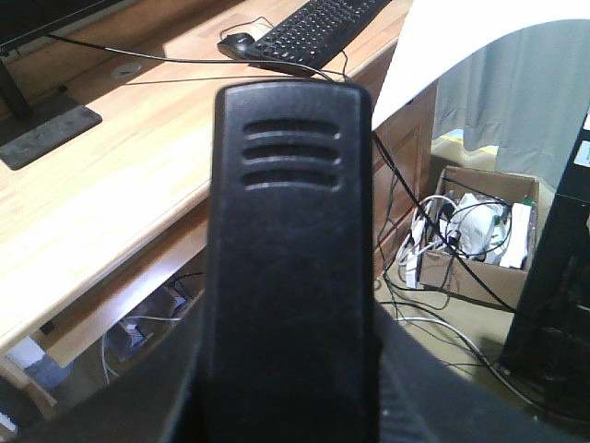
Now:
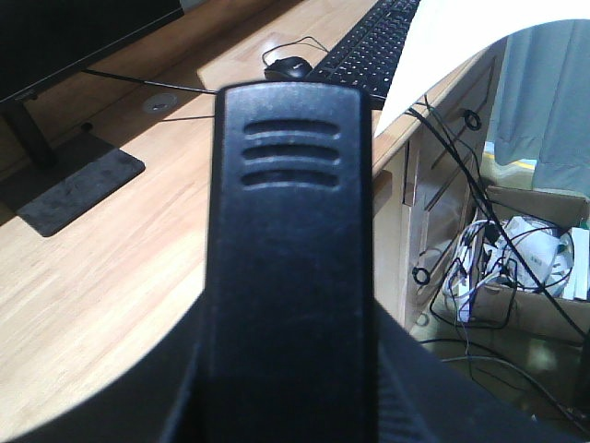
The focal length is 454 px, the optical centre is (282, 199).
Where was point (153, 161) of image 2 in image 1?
[110, 115]
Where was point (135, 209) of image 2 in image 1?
[88, 151]
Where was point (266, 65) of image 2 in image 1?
[221, 40]
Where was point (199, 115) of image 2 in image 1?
[156, 80]
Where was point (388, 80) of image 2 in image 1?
[314, 54]
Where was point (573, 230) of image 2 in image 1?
[515, 205]
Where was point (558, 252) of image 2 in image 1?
[495, 223]
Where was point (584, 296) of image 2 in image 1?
[518, 265]
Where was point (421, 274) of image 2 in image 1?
hidden
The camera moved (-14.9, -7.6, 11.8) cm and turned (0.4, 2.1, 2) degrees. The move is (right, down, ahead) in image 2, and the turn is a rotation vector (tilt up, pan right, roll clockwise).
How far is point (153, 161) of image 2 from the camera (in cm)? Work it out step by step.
Match in image 1: (110, 115)
Lens distortion: small
With the camera's turn undone = (110, 115) rotated by (-0.4, -2.1, -2) degrees = (88, 123)
Disparity in x = 88 - 153 = -65 px
Pixels from centre = 88 - 282 = -194 px
Depth = (focal length * move right - pixels from centre * move ahead) / disparity = (454 * (-14.9) - (-194) * 11.8) / (-65) = (-6764.6 - (-2289.2)) / (-65) = -4475.4 / (-65) = 68.9 cm
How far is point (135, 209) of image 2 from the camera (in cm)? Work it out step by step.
Match in image 1: (88, 151)
Lens distortion: small
With the camera's turn undone = (88, 151) rotated by (-0.4, -2.1, -2) degrees = (67, 161)
Disparity in x = 67 - 135 = -68 px
Pixels from centre = 67 - 282 = -215 px
Depth = (focal length * move right - pixels from centre * move ahead) / disparity = (454 * (-14.9) - (-215) * 11.8) / (-68) = (-6764.6 - (-2537)) / (-68) = -4227.6 / (-68) = 62.2 cm
